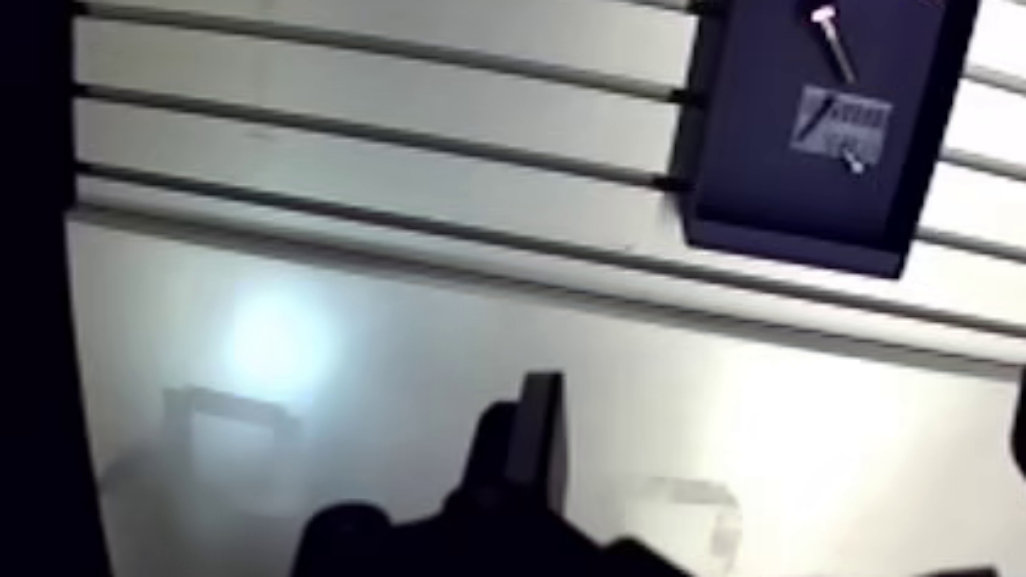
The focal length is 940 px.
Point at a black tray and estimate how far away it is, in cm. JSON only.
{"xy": [760, 155], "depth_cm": 50.2}
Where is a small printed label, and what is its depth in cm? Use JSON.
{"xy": [844, 121], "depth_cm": 49.3}
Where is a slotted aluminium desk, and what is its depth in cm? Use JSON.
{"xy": [333, 106], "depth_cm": 49.4}
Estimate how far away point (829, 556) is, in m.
0.63
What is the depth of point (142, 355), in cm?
55.2
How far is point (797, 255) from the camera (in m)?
0.51
